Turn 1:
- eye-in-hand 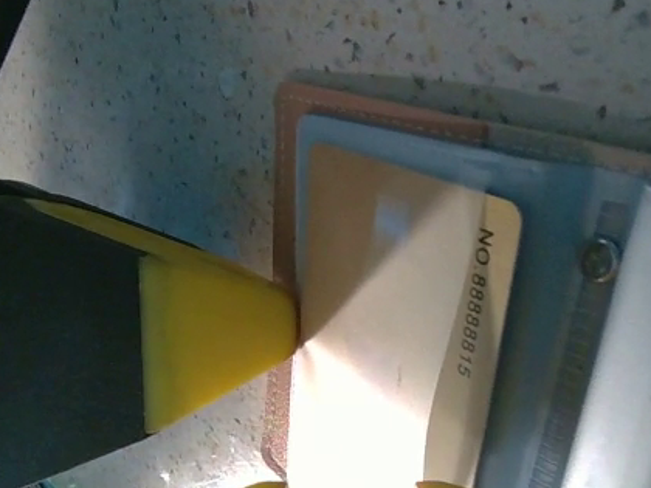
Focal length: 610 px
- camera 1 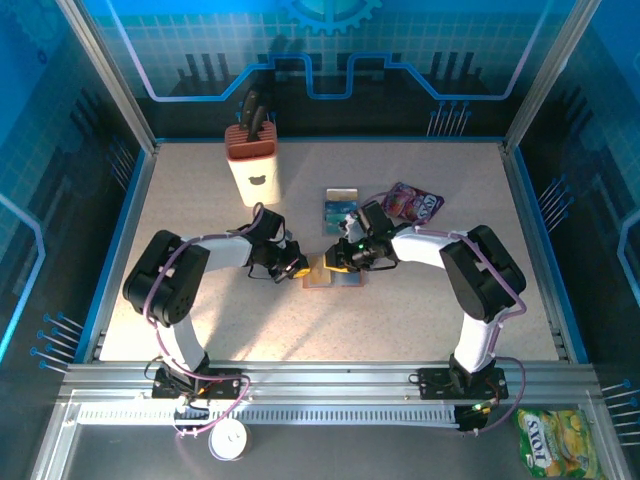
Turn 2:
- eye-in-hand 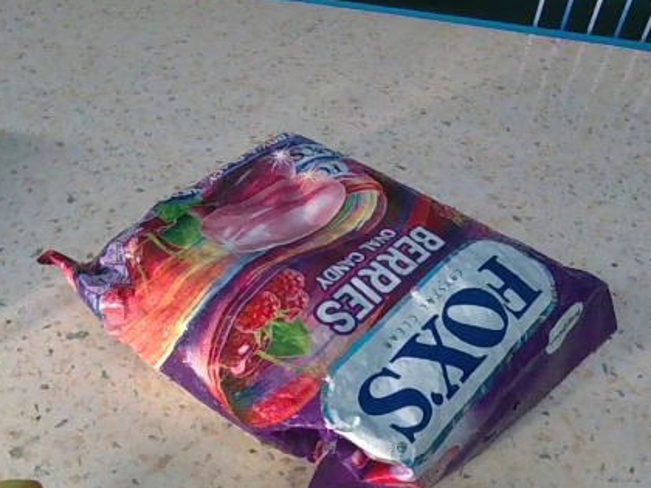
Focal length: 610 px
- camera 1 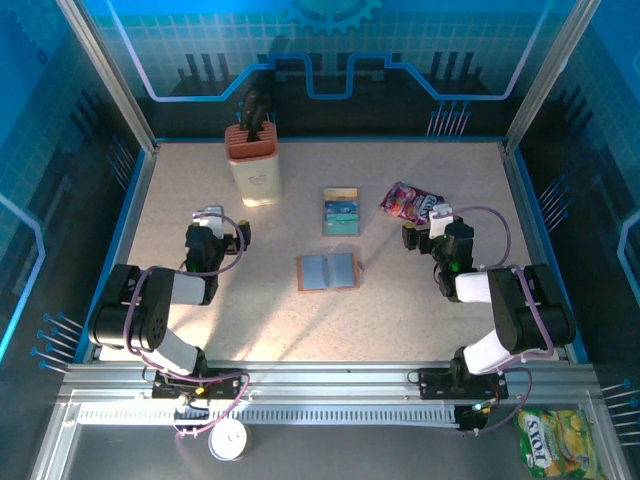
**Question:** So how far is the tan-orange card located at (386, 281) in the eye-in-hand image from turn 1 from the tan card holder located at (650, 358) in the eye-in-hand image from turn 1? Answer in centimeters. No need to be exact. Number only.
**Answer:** 5

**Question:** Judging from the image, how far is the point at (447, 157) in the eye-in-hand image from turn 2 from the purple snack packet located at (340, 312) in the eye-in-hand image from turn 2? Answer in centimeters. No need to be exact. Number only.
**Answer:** 15

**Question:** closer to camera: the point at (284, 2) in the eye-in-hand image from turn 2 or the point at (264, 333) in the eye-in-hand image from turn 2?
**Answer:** point at (264, 333) in the eye-in-hand image from turn 2

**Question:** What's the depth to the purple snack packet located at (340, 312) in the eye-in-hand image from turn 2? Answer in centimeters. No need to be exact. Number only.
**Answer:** 17

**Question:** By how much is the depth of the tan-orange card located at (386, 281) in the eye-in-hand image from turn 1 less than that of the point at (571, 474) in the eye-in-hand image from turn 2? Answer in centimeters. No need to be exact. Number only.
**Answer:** 6

